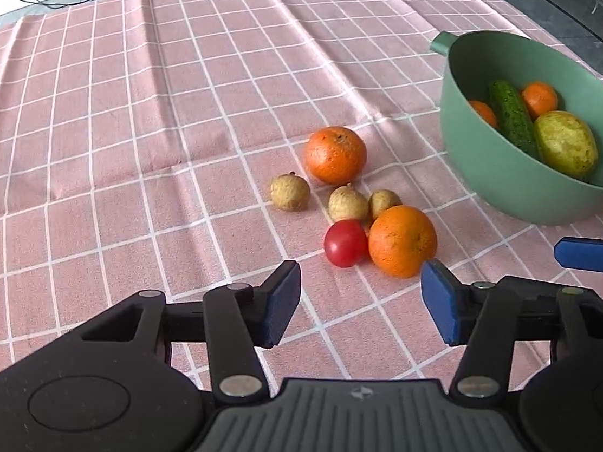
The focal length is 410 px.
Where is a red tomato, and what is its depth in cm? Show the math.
Position in the image: (345, 243)
Endpoints: (338, 222), (352, 265)
Span in pixels = sqrt((352 - 338)^2 + (265 - 222)^2) = 45 px
Real span: about 2.8 cm
Distance from the camera = focal length * real span / span in pixels = 410 * 2.8 / 45 = 25.5 cm
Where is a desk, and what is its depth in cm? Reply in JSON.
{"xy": [88, 114], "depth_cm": 29.1}
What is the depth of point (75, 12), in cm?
39.4
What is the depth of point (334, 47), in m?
0.425
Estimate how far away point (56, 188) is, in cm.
23.8
